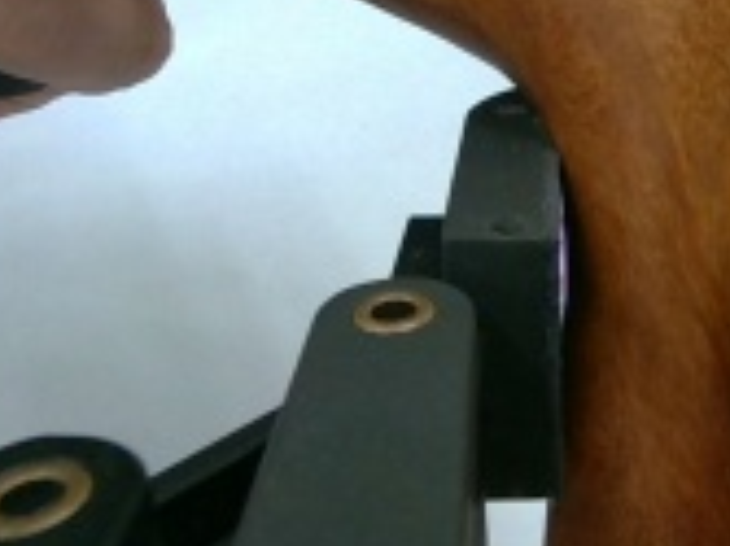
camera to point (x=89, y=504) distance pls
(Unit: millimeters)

67 millimeters

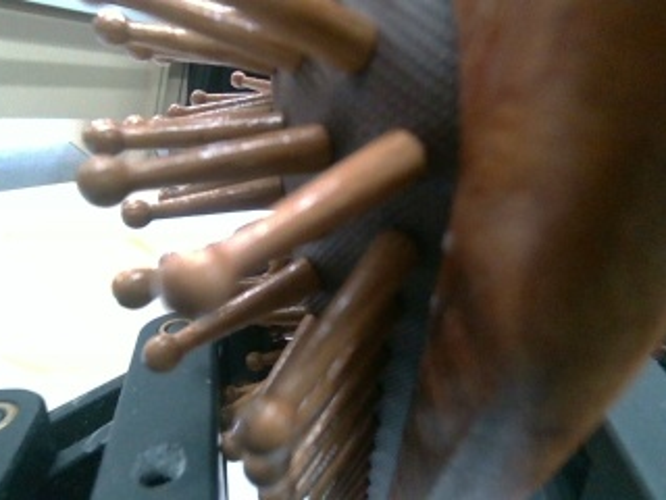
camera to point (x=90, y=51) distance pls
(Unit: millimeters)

1455 millimeters

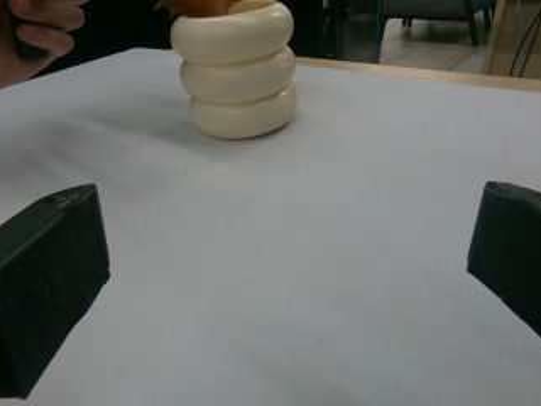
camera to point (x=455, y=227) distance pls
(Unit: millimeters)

207 millimeters

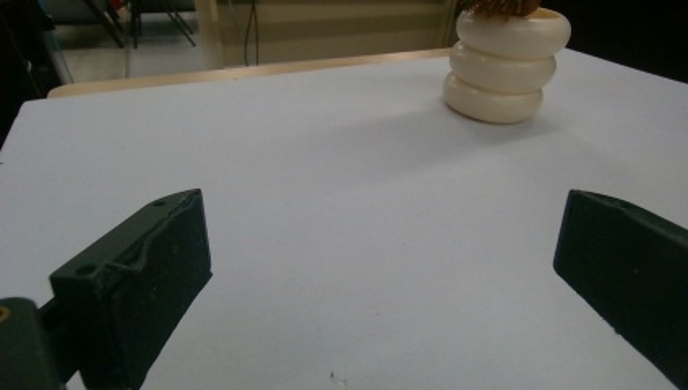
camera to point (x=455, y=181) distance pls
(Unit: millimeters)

276 millimeters

